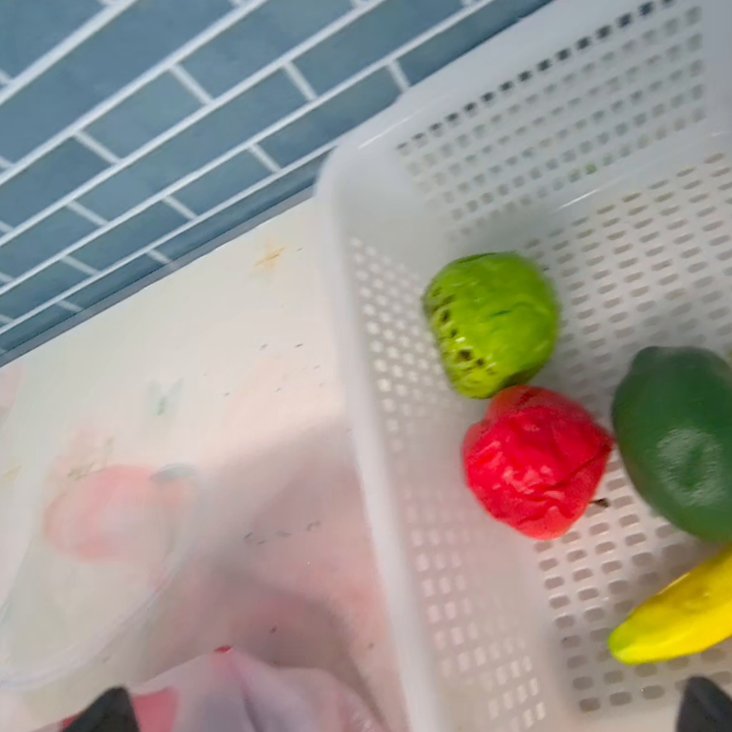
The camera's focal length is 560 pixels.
Prompt: In the camera view, does sliding the dark green fruit at pixel (696, 444) away from the bumpy light green fruit at pixel (492, 324) mean moving it left or right?
A. right
B. left
Response: A

Prompt: If a pointer landed on the dark green fruit at pixel (696, 444) when it was meant for the red strawberry at pixel (535, 462), which direction would correct it, right or left?
A. right
B. left
Response: B

Prompt: Which side of centre would the bumpy light green fruit at pixel (492, 324) appear on in a copy of this photo wrongly mirrored left-to-right twice, left or right?
A. right
B. left
Response: A

